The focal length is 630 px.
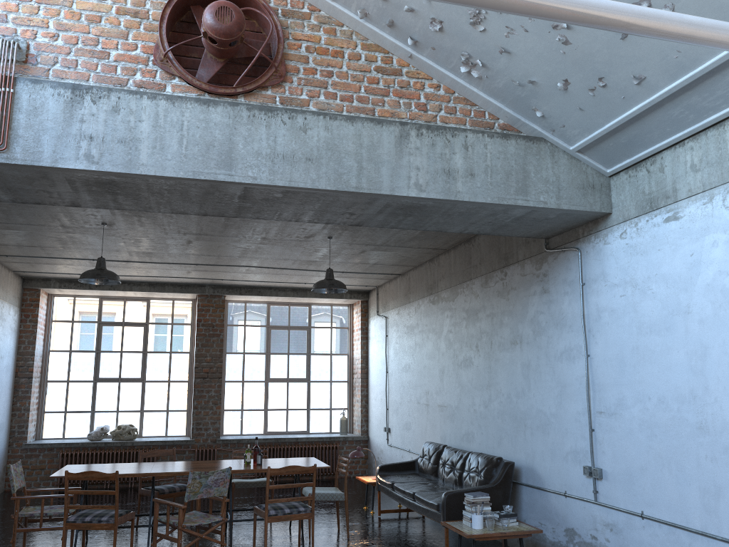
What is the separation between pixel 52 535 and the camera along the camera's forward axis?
795cm

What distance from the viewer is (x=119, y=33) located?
5006 millimetres

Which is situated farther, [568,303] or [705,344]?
[568,303]

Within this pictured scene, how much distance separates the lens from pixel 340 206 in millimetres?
5637

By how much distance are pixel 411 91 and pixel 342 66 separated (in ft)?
2.15

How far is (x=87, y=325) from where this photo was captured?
42.4ft

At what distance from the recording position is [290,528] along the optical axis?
27.3 ft

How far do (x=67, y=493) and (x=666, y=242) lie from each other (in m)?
6.26

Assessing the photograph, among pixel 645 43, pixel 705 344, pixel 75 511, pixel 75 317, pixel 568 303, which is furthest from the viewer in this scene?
pixel 75 317

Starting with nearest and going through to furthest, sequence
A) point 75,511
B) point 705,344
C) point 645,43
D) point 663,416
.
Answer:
1. point 645,43
2. point 705,344
3. point 663,416
4. point 75,511

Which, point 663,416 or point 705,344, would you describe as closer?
point 705,344

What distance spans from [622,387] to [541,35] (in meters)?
3.08

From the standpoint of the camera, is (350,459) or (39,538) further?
(350,459)

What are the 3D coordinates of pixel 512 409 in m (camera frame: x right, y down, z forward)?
(1.75, 1.61, 7.48)

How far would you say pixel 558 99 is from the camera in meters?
5.26

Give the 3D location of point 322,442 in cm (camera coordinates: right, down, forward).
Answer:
(-86, 349, 1304)

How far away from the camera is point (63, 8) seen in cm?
492

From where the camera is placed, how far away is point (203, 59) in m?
5.27

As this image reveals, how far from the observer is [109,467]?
7.57 meters

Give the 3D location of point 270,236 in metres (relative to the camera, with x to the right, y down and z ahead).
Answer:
(-1.30, -0.51, 8.77)

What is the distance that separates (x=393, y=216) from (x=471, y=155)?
0.92 m

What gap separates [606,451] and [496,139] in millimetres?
3016

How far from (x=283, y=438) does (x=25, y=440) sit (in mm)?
4737
